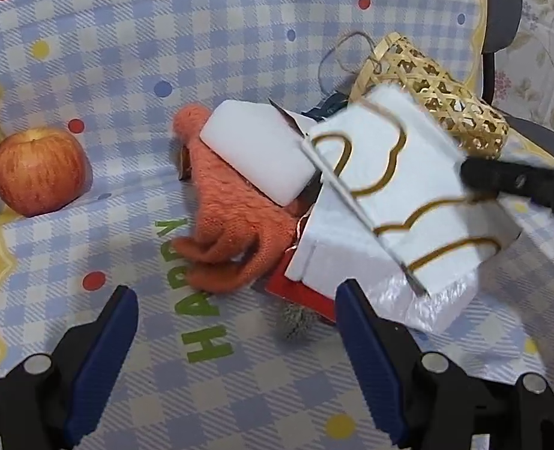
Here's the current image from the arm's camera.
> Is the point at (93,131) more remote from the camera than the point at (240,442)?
Yep.
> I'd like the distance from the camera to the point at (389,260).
0.178 metres.
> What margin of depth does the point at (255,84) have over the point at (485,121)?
0.068 metres.
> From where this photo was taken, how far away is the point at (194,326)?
0.185 metres.
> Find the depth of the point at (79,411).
0.065 metres.
